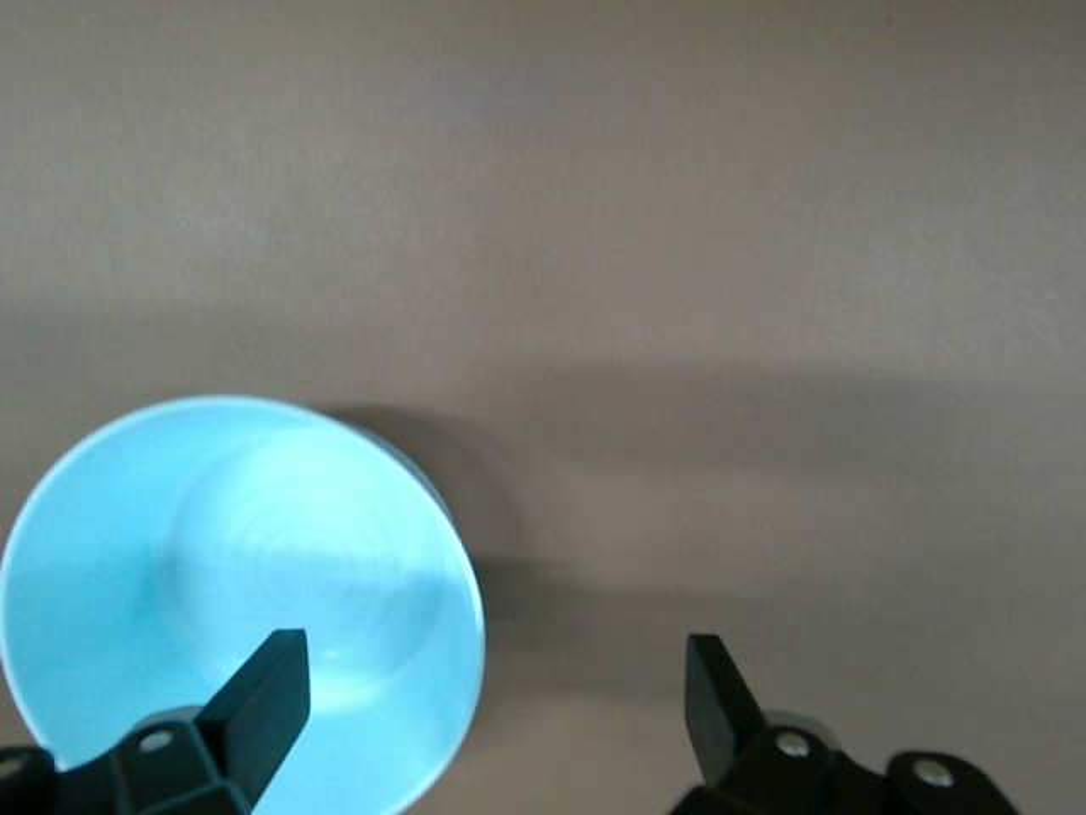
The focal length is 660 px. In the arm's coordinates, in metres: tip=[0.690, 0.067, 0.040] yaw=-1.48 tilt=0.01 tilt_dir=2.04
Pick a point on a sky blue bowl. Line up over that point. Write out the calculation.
Sky blue bowl: pixel (238, 586)
Going straight down, the gripper lands at: (512, 586)
Offset right in the picture ≈ -0.084 m
Offset up in the picture ≈ 0.003 m
Picture right, in the arm's axes = (cos(yaw), sin(yaw)) = (cos(-1.48), sin(-1.48)) = (0.091, -0.996)
Picture up, in the arm's axes = (-sin(yaw), cos(yaw)) = (0.996, 0.091)
Move = offset right * picture right + offset up * picture up = -0.084 * (0.091, -0.996) + 0.003 * (0.996, 0.091) = (-0.005, 0.084) m
New position = tip + move = (0.690, 0.067) + (-0.005, 0.084) = (0.685, 0.151) m
Length of the move = sqrt((-0.005)^2 + 0.084^2) = 0.084 m
Lined up already (within 0.02 m)? 0.084 >= 0.02, so no
